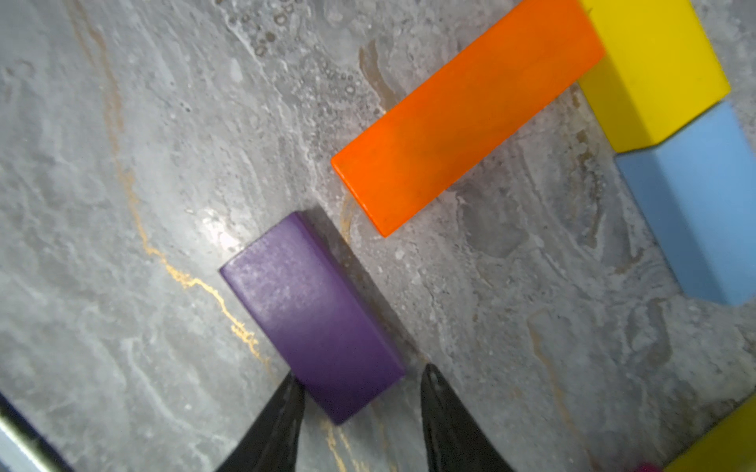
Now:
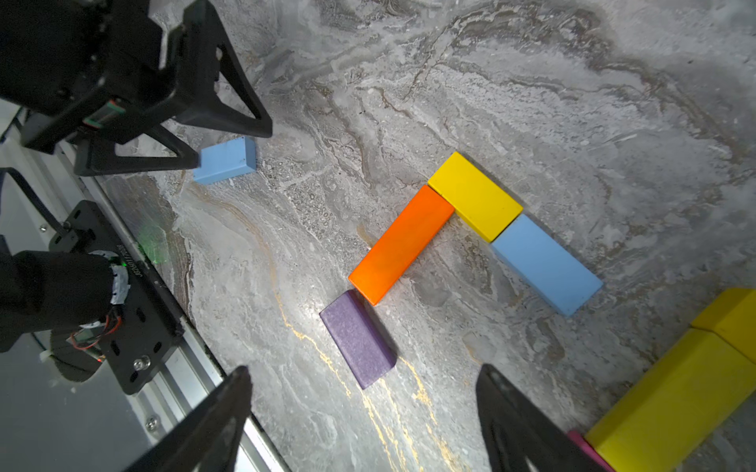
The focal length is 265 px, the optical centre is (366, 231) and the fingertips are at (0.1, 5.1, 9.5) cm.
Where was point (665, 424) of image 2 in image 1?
out of view
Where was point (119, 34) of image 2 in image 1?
out of view
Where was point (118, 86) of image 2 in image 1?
out of view
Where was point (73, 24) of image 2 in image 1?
out of view
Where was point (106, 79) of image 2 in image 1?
out of view
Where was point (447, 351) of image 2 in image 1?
[496, 339]
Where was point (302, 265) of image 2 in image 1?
[205, 113]
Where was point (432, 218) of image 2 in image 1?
[555, 63]
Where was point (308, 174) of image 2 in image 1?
out of view
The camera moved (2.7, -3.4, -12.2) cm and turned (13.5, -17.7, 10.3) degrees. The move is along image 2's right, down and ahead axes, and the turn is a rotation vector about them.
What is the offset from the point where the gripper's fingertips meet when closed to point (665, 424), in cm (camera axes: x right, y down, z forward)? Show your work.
In image 1: out of view, so can't triangulate
Depth by eye ≈ 14.6 cm
Right of the camera ≈ 16.5 cm
Down from the camera ≈ 10.0 cm
From the fingertips = (right, down, depth) - fingertips = (16.5, 10.0, 14.6) - (0.1, 5.1, 9.5) = (16.4, 4.9, 5.1) cm
If I closed now, would that point be between the fingertips? no
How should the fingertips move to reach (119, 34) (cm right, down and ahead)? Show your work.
In image 1: out of view, so can't triangulate
Depth by eye ≈ 12.8 cm
Right of the camera ≈ -11.9 cm
Down from the camera ≈ -8.9 cm
From the fingertips = (right, down, depth) - fingertips = (-11.9, -8.9, 12.8) - (0.1, 5.1, 9.5) = (-12.0, -14.0, 3.3) cm
If I closed now, would that point be between the fingertips? no
